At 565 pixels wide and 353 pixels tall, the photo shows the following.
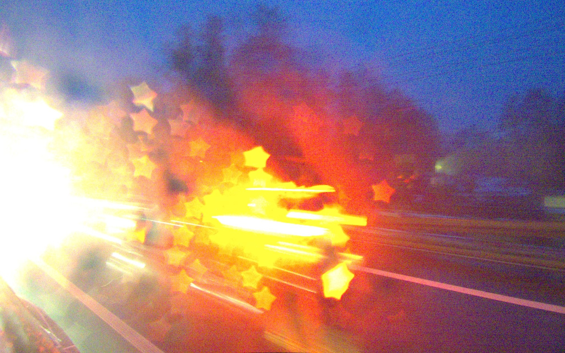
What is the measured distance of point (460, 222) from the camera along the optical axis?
6.45 m

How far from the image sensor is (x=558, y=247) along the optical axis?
5470mm

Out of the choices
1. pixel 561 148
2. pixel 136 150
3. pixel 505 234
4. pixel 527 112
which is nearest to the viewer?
pixel 505 234

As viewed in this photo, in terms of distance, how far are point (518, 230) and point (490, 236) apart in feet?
1.61

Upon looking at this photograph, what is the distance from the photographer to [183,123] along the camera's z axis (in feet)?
130

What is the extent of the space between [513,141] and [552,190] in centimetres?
1630

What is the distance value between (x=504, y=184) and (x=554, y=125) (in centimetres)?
1566

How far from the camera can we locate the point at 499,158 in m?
72.5

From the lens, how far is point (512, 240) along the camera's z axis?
19.5ft

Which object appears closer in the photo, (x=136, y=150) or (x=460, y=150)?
(x=136, y=150)

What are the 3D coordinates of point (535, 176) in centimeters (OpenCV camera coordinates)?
(5685, 23, 6497)

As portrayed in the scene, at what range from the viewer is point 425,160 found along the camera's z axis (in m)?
49.1

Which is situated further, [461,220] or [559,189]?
[559,189]

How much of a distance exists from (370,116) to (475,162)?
2288 inches

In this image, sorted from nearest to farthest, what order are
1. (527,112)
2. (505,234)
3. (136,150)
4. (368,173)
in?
(505,234) → (368,173) → (136,150) → (527,112)

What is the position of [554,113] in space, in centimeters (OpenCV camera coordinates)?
(5898, -1292, 6258)

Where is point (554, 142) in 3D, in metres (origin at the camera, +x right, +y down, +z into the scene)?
(59.02, -6.89, 62.62)

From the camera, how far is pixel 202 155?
39.7m

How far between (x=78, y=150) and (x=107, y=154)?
3427 centimetres

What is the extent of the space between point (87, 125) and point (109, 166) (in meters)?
36.7

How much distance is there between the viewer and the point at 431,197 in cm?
6969

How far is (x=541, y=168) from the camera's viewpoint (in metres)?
65.3

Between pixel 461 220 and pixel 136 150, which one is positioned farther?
pixel 136 150
